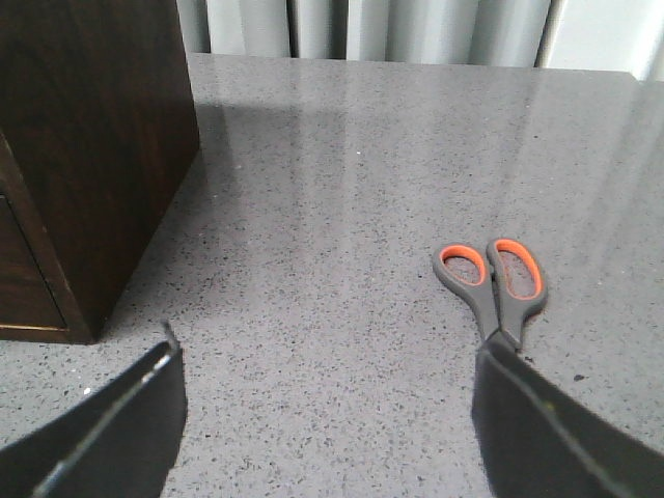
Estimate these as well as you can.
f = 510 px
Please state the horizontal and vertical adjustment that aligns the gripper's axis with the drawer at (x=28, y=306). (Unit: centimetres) To line the gripper up with the drawer at (x=28, y=306) in its own frame, it should move 18.0 cm left and 7.3 cm down.
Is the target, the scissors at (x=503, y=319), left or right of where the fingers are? That's right.
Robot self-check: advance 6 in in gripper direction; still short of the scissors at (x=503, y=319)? yes
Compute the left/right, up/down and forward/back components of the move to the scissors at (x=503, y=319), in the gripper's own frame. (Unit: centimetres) Shift 11.2 cm right, 9.5 cm down and 19.3 cm forward.
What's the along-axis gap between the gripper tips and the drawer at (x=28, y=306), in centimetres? It's 17.3 cm.
